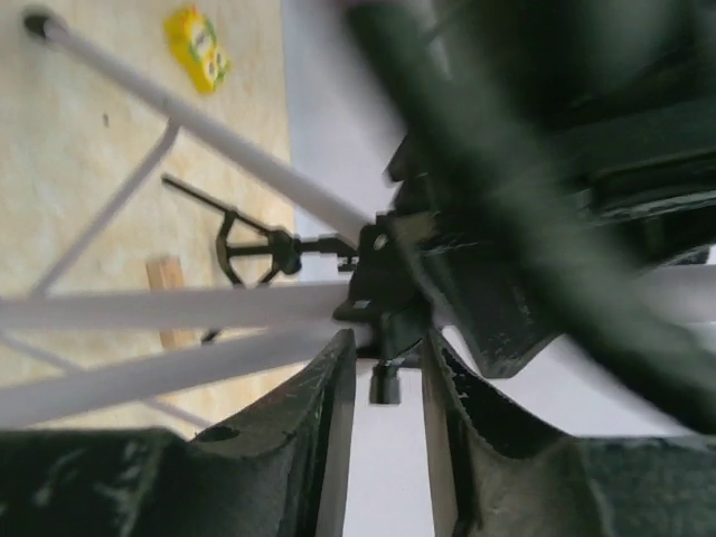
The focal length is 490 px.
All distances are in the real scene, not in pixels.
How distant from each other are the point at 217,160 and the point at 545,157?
1.522 feet

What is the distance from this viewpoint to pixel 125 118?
0.408 meters

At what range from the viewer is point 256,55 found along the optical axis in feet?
1.937

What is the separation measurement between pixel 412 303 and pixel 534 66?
0.085m

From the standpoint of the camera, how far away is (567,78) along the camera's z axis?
3.61 inches

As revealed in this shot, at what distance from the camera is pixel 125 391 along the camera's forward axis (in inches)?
6.28

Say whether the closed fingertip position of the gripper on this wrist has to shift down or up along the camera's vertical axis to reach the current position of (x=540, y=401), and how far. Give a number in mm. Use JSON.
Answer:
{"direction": "down", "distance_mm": 147}

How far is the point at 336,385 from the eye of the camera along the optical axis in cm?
10.2

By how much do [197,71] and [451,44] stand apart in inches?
17.19

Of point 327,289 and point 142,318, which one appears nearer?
point 327,289

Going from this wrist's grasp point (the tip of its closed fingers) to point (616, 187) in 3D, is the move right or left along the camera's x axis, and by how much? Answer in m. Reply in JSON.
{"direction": "right", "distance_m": 0.047}

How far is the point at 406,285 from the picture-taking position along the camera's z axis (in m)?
0.160

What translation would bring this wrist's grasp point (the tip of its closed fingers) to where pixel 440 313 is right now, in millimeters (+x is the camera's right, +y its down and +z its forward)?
(18, -6, 11)

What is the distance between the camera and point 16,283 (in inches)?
12.71

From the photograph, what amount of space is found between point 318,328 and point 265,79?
1.694 feet

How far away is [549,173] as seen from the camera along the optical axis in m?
0.098

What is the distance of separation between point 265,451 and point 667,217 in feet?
0.320

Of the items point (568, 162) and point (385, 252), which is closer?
point (568, 162)

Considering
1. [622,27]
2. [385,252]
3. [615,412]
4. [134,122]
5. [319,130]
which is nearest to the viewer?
[622,27]

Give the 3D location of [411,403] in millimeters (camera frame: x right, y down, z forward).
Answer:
(73, 183, 651)

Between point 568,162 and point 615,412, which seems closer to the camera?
point 568,162

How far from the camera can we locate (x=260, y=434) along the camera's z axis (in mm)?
72

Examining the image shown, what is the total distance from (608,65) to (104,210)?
0.368 metres

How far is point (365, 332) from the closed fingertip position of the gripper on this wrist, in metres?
0.013

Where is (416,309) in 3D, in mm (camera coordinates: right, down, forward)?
(20, 14, 159)

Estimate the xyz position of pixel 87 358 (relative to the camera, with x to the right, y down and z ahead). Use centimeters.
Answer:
(-19.3, 6.5, 36.5)

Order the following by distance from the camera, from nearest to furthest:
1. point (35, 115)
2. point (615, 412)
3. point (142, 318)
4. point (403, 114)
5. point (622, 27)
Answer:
point (622, 27) < point (403, 114) < point (142, 318) < point (35, 115) < point (615, 412)
